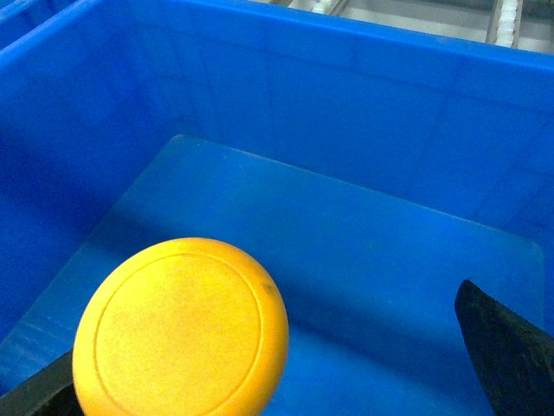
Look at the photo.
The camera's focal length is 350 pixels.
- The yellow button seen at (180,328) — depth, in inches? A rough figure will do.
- 3 inches.
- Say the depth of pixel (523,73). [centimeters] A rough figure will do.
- 20 centimeters.
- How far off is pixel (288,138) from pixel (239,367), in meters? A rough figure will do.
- 0.29 meters.
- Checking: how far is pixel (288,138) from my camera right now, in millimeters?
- 333 millimeters.
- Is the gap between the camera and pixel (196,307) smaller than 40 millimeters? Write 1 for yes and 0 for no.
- 0
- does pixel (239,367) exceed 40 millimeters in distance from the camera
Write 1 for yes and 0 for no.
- 1
